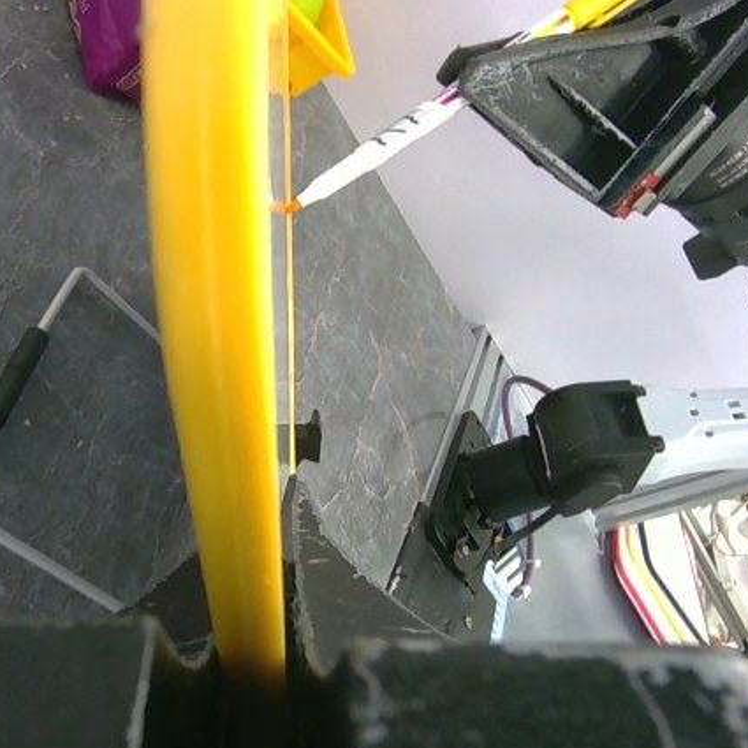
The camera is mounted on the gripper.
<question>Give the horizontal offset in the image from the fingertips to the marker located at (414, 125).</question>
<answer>0.057 m right</answer>
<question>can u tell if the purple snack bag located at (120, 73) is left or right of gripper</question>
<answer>Left</answer>
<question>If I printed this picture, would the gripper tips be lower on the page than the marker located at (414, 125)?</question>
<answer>Yes</answer>
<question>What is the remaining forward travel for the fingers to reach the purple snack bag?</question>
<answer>0.323 m</answer>
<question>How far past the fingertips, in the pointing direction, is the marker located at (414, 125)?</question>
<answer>0.174 m</answer>
